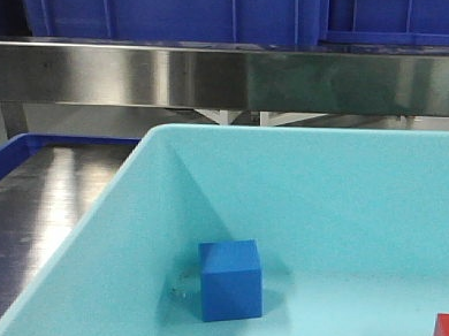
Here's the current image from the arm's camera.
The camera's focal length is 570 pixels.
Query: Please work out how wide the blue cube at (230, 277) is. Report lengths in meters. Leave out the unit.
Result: 0.035
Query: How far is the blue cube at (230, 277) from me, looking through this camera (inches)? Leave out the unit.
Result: 12.7
